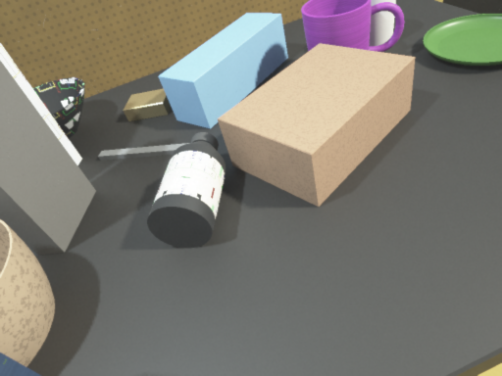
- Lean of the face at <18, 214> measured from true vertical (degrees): 0 deg
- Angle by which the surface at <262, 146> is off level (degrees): 90 deg
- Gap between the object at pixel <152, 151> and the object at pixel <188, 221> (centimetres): 2.6 centimeters
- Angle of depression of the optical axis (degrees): 42 deg
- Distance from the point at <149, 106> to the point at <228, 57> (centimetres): 13.7 centimeters
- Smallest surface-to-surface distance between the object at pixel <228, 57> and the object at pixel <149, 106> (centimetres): 2.6 centimeters
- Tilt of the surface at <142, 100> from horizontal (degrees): 0 deg
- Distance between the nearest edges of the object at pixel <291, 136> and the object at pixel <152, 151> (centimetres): 5.4 centimeters
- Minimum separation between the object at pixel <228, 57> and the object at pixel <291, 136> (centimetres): 8.1 centimeters
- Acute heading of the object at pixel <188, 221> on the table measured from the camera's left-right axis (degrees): 85 deg
